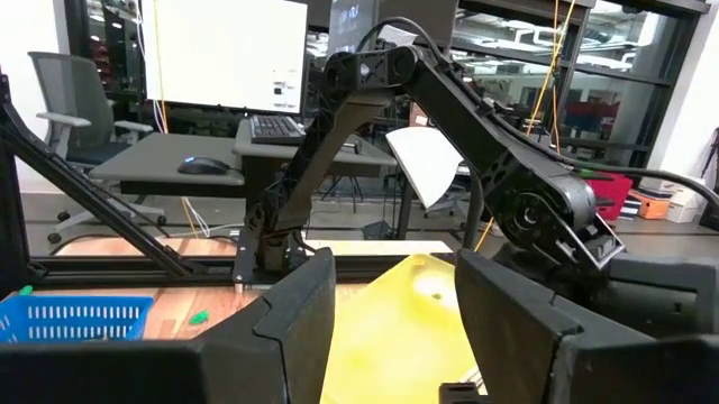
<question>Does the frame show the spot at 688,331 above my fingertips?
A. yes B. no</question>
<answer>B</answer>
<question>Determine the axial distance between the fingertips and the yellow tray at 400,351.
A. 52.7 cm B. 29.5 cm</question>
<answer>B</answer>
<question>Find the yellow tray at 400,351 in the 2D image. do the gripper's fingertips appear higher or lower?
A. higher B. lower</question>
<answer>A</answer>
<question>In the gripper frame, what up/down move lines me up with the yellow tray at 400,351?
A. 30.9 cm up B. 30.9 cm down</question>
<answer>B</answer>
